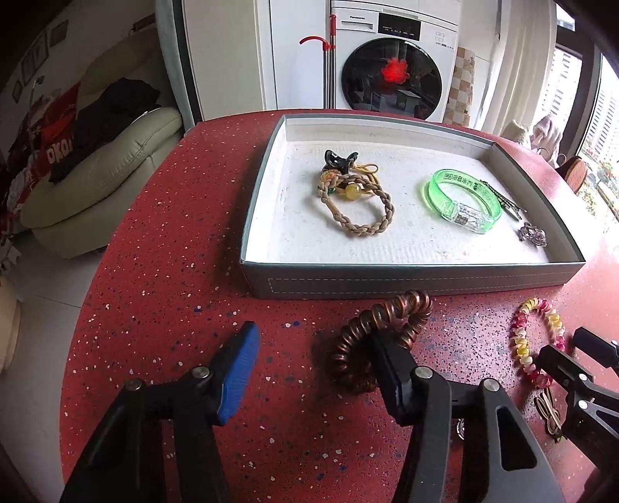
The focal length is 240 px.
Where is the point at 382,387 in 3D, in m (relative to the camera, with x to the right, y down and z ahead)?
(0.028, 0.048, 0.081)

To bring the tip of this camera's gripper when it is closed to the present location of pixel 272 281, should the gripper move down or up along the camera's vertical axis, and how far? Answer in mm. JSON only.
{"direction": "up", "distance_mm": 26}

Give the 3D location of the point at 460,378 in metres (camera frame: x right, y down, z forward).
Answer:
(0.086, 0.066, 0.107)

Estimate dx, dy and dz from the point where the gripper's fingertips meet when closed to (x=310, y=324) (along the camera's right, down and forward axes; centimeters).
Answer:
(0.0, -0.1, 0.2)

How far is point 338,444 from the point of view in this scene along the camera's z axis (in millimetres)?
93

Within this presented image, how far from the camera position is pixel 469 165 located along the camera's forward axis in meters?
0.238

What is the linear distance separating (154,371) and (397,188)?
236 mm

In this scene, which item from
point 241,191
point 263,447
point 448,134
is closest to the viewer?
point 263,447

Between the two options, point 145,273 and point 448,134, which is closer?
point 145,273

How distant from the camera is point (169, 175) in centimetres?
24.0

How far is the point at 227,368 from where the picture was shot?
3.09 inches

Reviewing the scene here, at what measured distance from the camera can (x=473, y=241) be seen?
16.1 cm

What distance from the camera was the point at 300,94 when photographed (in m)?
0.948

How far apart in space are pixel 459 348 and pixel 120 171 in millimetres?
881

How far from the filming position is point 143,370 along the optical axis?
0.371ft

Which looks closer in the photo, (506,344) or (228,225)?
(506,344)

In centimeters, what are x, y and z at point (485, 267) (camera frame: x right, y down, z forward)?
(9.7, 0.1, 10.9)

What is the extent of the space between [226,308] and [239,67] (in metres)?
0.877

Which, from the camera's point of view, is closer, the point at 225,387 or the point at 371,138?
the point at 225,387

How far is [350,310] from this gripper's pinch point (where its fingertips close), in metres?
0.025

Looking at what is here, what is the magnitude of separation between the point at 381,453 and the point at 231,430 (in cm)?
7.7

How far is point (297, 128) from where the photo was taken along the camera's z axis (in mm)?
245

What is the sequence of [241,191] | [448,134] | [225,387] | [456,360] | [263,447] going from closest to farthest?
1. [225,387]
2. [263,447]
3. [456,360]
4. [241,191]
5. [448,134]

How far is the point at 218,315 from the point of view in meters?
0.136

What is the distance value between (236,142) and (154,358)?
0.268 m

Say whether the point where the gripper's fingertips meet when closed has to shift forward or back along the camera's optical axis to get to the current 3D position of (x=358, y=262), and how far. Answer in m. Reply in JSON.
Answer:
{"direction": "forward", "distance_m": 0.022}

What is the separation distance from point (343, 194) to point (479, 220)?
0.384 feet
